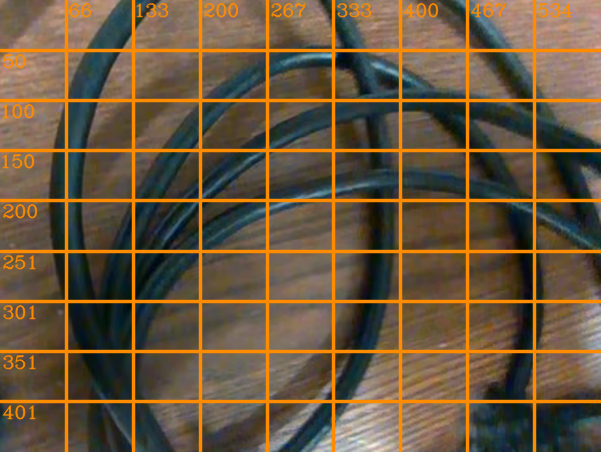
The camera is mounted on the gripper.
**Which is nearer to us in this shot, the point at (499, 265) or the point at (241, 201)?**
the point at (241, 201)

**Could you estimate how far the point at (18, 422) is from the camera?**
Maybe 0.11 metres.

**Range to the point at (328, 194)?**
Depth: 0.13 metres.

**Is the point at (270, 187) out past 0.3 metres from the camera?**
no

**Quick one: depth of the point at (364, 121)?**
I'd say 0.15 metres.

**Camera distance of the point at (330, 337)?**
Roughly 0.14 metres from the viewpoint.

